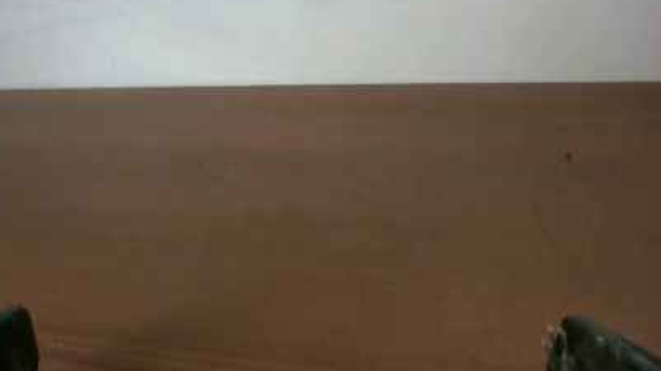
- The surface at (255,126) or the surface at (640,298), farther from camera?
A. the surface at (255,126)
B. the surface at (640,298)
- A. the surface at (255,126)
- I need to know which is nearer the camera, the surface at (345,285) or the surface at (535,111).
A. the surface at (345,285)
B. the surface at (535,111)
- A. the surface at (345,285)
- The surface at (628,255) — depth?
A. 44 in
B. 14 in
C. 25 in
- B. 14 in
- is the camera less than 9 in away from the surface at (375,255)
A. No
B. Yes
- A. No
- From the surface at (625,292), how far is the surface at (375,255)?
A. 6 in
B. 26 in
C. 13 in
- A. 6 in
